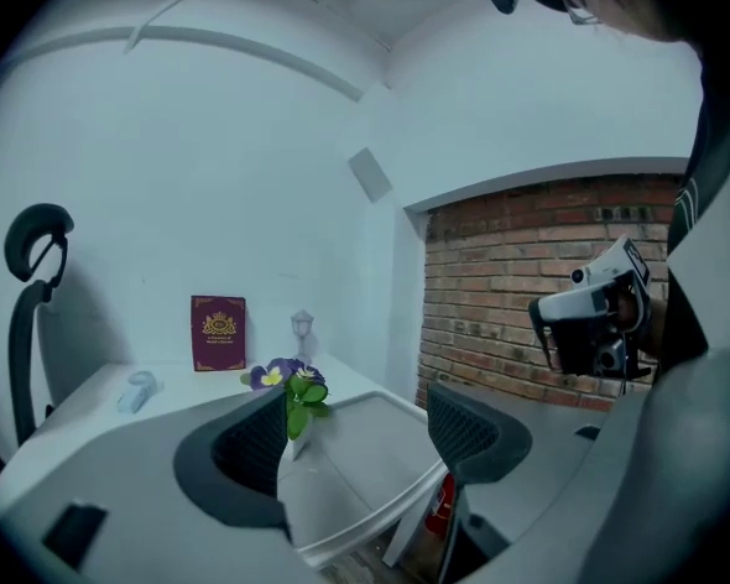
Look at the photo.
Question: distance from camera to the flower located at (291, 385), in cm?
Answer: 20

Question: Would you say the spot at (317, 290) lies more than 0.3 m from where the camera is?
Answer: yes

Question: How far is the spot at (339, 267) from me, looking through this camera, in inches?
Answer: 29

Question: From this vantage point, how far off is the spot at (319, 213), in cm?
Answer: 69

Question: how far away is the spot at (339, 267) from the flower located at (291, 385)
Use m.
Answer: 0.59

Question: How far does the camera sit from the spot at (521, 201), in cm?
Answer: 52

